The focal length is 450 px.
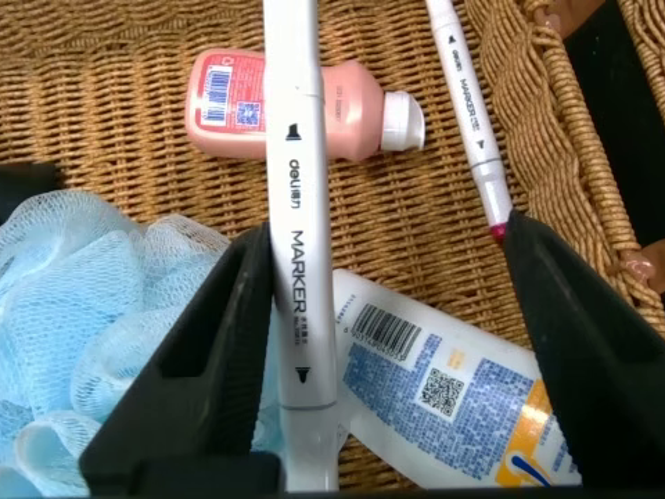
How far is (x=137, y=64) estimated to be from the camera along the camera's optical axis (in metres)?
0.26

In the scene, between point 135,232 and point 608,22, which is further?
point 608,22

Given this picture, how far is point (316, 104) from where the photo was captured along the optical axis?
11.7 centimetres

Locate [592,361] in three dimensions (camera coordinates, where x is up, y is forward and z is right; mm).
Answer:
(-20, 79, 47)

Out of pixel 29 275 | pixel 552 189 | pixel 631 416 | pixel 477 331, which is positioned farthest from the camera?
pixel 552 189

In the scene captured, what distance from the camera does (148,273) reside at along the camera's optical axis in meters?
0.14

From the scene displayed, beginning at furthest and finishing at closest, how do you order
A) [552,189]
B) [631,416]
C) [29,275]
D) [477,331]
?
[552,189] → [477,331] → [29,275] → [631,416]

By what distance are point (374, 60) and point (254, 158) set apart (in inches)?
3.56

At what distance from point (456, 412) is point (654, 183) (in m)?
0.17

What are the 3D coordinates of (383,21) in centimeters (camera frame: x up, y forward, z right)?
(13.0, 25.2, 2.9)

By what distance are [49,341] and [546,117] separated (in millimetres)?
196

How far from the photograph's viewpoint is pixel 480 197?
229mm

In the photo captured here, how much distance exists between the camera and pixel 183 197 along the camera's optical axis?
242mm

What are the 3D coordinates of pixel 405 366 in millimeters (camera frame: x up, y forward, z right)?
(-43, 162, 27)

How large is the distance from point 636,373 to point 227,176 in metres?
0.21

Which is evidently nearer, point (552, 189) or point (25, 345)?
point (25, 345)

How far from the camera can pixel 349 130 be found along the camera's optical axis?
0.692ft

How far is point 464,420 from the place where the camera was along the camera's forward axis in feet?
0.48

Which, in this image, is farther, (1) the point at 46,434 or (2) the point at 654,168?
(2) the point at 654,168

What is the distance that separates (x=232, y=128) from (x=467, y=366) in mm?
150

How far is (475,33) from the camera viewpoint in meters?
0.24

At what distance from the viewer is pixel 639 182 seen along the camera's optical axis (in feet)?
0.74

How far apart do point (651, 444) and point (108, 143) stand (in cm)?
26.8
